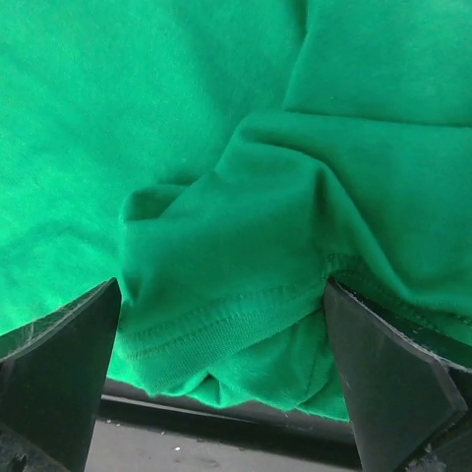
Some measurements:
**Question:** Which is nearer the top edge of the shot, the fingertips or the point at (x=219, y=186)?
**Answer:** The point at (x=219, y=186).

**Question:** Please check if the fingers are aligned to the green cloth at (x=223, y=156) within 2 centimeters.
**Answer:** Nope.

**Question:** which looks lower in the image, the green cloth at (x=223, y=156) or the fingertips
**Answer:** The fingertips.

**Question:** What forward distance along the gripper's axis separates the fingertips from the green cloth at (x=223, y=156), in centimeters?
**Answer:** ~3.7 centimeters.

